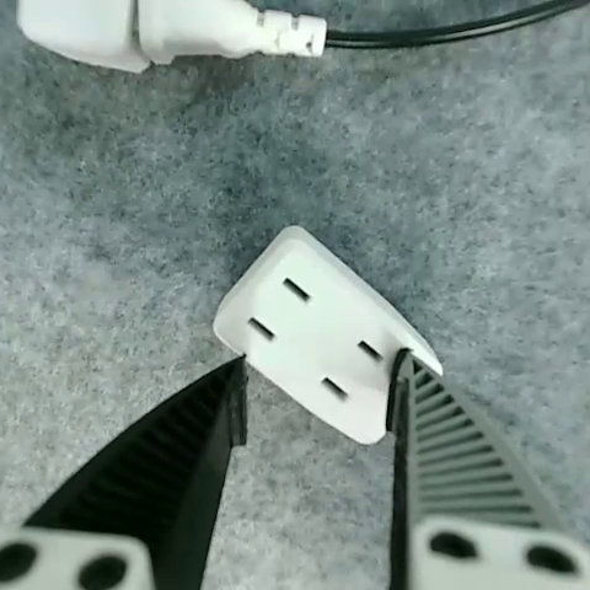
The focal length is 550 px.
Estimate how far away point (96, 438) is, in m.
0.135
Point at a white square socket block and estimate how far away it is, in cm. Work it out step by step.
Location: (307, 322)
Endpoints: (284, 390), (373, 288)
Span in the image = √((373 − 284)² + (390 − 288)²) = 135 px
Physical span ≈ 3.0 cm
Distance from the camera = focal length × physical span ÷ span in the image = 550 × 3.0 ÷ 135 = 12.2 cm
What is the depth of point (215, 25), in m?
0.102
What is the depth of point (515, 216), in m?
0.110
